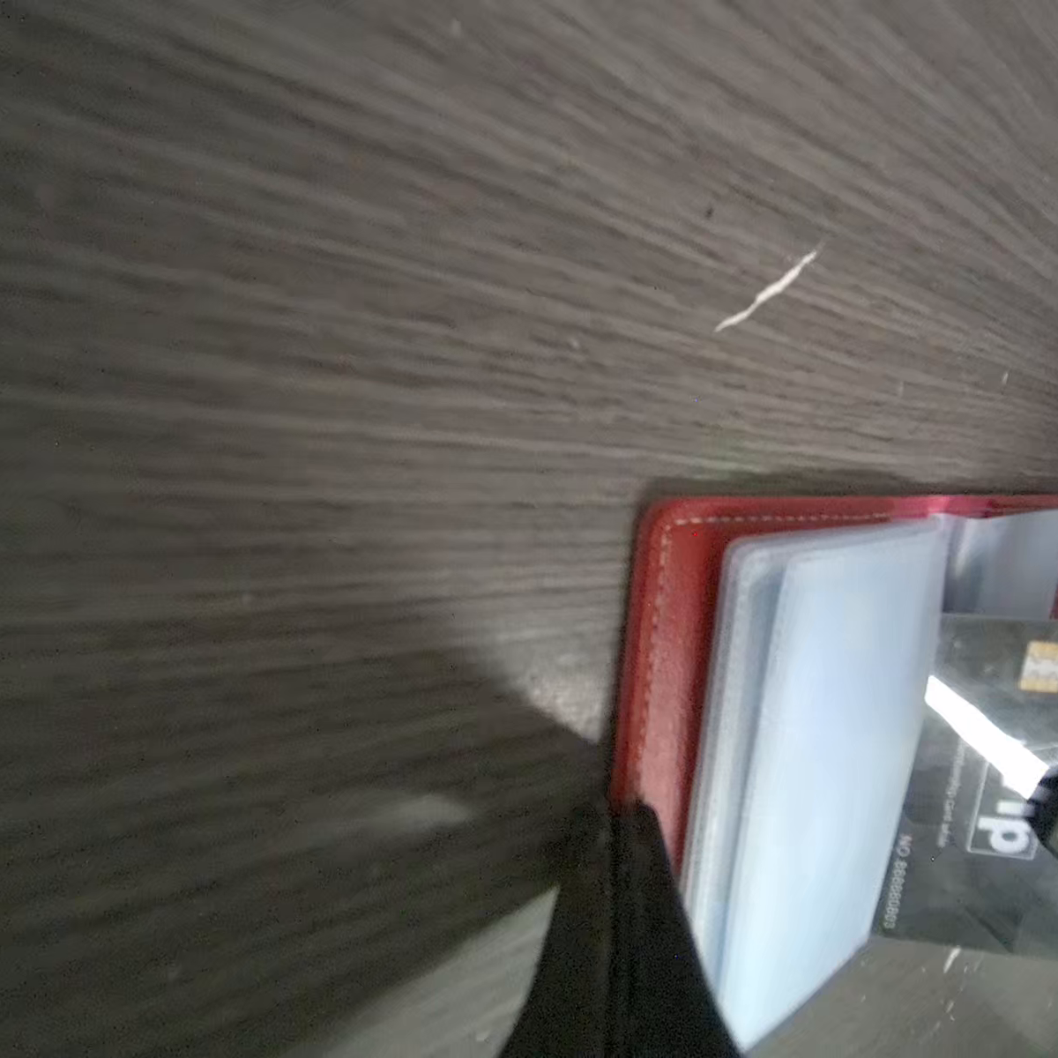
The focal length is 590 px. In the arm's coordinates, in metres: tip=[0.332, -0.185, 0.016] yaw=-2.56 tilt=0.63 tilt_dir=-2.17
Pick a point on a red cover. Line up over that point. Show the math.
Red cover: pixel (659, 642)
Spot straight below the gripper: (595, 848)
Error right in the picture ≈ 0.008 m
Error up in the picture ≈ 0.034 m
Picture right, in the arm's axes = (cos(yaw), sin(yaw)) = (cos(-2.56), sin(-2.56)) = (-0.836, -0.549)
Picture up, in the arm's axes = (-sin(yaw), cos(yaw)) = (0.549, -0.836)
Move = error right × picture right + error up × picture up = 0.008 × (-0.836, -0.549) + 0.034 × (0.549, -0.836) = (0.012, -0.033) m
Target = tip + move = (0.332, -0.185) + (0.012, -0.033) = (0.344, -0.218) m
Length of the move = √(0.012² + (-0.033)²) = 0.035 m
Lined up before moving (within 0.02 m)? 0.035 ≥ 0.02, so no
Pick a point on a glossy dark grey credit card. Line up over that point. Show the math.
Glossy dark grey credit card: pixel (1045, 706)
Spot straight below the gripper: (595, 848)
Error right in the picture ≈ 0.095 m
Error up in the picture ≈ 0.006 m
Picture right, in the arm's axes = (cos(yaw), sin(yaw)) = (cos(-2.56), sin(-2.56)) = (-0.836, -0.549)
Picture up, in the arm's axes = (-sin(yaw), cos(yaw)) = (0.549, -0.836)
Move = error right × picture right + error up × picture up = 0.095 × (-0.836, -0.549) + 0.006 × (0.549, -0.836) = (-0.076, -0.057) m
Target = tip + move = (0.332, -0.185) + (-0.076, -0.057) = (0.256, -0.242) m
Length of the move = √((-0.076)² + (-0.057)²) = 0.095 m
Lined up before moving (within 0.02 m)? 0.095 ≥ 0.02, so no
